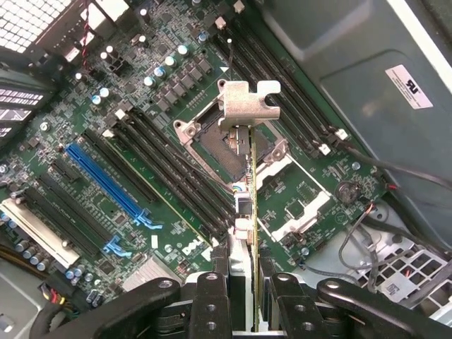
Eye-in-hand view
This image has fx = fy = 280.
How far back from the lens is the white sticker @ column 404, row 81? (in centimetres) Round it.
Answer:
16cm
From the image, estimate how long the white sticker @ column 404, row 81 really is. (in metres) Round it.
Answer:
0.03m
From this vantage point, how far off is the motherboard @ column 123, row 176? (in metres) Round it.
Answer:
0.26m
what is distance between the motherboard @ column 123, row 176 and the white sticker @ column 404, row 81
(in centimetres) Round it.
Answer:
23cm
